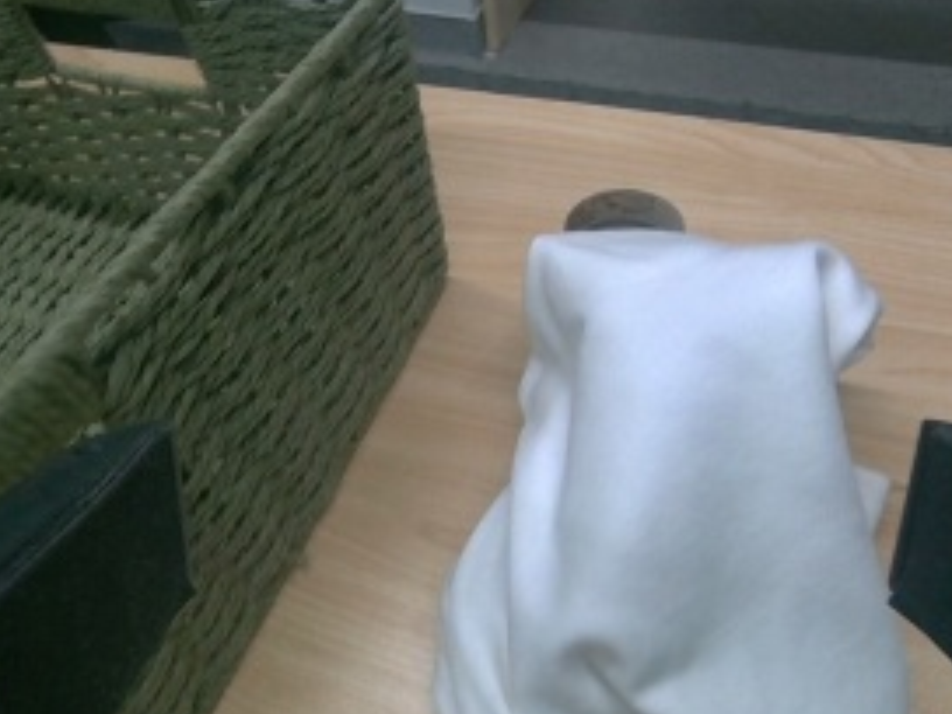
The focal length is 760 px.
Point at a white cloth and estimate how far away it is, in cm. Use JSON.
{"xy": [670, 663], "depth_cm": 16.7}
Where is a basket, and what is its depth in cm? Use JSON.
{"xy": [57, 253], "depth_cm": 34.5}
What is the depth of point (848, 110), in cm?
130.9
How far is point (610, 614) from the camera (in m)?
0.17
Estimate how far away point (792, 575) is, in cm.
17.4
